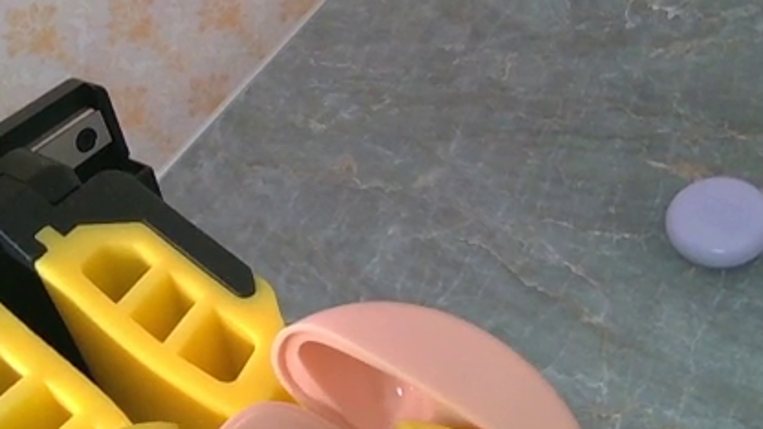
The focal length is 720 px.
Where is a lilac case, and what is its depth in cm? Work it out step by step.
Location: (719, 220)
Edge pixels: (720, 176), (720, 268)
Span in the image = 268 - 176 = 92 px
Physical span ≈ 4.9 cm
Depth = focal length · physical span / span in the image = 720 · 4.9 / 92 = 38.3 cm
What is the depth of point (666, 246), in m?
0.392
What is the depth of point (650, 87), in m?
0.449
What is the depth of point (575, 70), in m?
0.487
